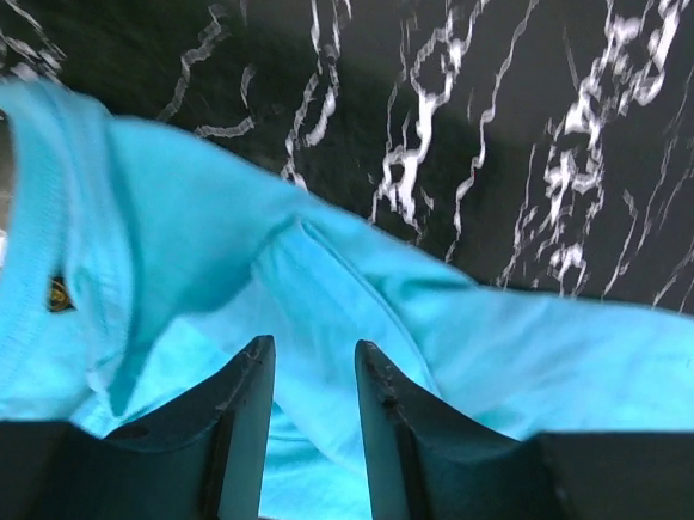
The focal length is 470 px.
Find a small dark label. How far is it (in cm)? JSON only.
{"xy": [60, 301], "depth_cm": 19.9}
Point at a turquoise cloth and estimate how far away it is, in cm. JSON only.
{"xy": [188, 251], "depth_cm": 21.1}
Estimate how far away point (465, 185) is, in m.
0.252
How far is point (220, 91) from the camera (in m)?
0.202
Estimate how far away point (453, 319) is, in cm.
24.6
